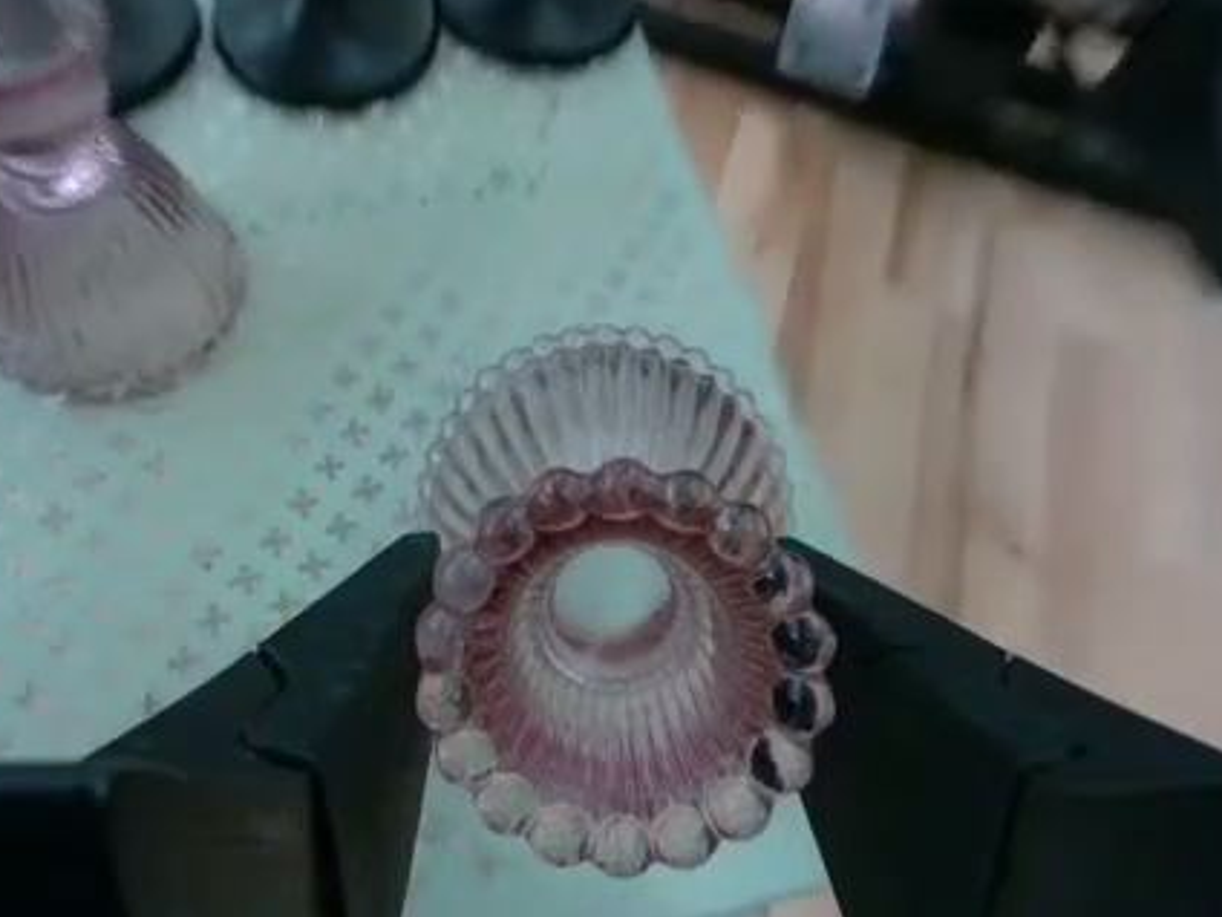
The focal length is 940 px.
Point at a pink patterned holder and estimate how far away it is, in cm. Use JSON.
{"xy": [621, 635], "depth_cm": 9.6}
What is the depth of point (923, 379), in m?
0.434
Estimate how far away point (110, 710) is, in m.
0.203
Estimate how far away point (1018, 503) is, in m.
0.412
